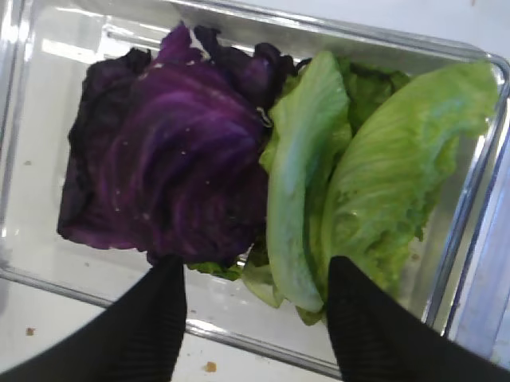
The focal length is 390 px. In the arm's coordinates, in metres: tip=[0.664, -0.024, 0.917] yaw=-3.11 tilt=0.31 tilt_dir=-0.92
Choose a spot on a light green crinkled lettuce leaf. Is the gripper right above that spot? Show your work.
Light green crinkled lettuce leaf: pixel (392, 170)
Spot straight below the gripper: (274, 246)
Gap right in the picture ≈ 0.045 m
Gap up in the picture ≈ 0.032 m
Picture right, in the arm's axes = (cos(yaw), sin(yaw)) = (cos(-3.11), sin(-3.11)) = (-1.000, -0.032)
Picture up, in the arm's axes = (-sin(yaw), cos(yaw)) = (0.032, -1.000)
Move = gap right * picture right + gap up * picture up = 0.045 * (-1.000, -0.032) + 0.032 * (0.032, -1.000) = (-0.044, -0.033) m
Goal = tip + move = (0.664, -0.024) + (-0.044, -0.033) = (0.620, -0.057) m
Length of the move = sqrt((-0.044)^2 + (-0.033)^2) = 0.055 m
Lined up (within 0.02 m)? 0.055 >= 0.02, so no
